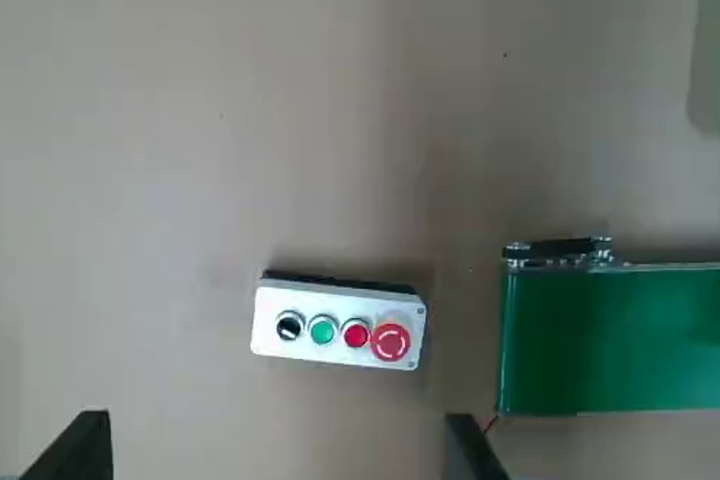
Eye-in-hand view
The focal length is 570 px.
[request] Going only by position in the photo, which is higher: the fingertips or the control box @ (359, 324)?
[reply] the control box @ (359, 324)
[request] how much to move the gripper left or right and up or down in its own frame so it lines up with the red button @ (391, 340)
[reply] right 7.9cm / down 9.7cm
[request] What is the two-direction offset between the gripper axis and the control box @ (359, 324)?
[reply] right 4.8cm / down 8.4cm
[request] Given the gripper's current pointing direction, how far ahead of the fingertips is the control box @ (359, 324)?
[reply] ~39.2cm
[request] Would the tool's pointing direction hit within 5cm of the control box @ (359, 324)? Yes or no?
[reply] no
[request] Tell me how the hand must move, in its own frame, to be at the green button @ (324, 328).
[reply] right 1.4cm / down 8.7cm / forward 39.0cm
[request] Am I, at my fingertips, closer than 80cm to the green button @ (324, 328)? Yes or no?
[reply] yes
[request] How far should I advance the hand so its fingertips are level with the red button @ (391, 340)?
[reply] ~38.3cm
